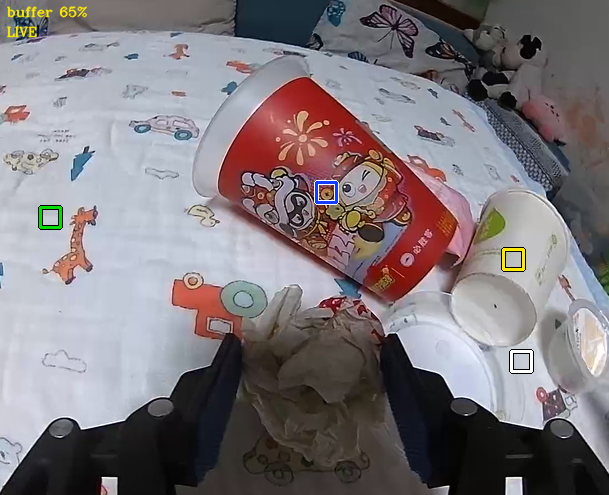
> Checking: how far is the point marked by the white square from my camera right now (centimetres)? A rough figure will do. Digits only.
18
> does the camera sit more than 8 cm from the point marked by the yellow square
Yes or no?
yes
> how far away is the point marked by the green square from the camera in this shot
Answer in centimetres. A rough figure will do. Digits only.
16
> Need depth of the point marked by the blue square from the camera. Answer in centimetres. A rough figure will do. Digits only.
14
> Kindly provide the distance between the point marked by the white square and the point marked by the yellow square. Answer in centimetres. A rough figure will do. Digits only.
8
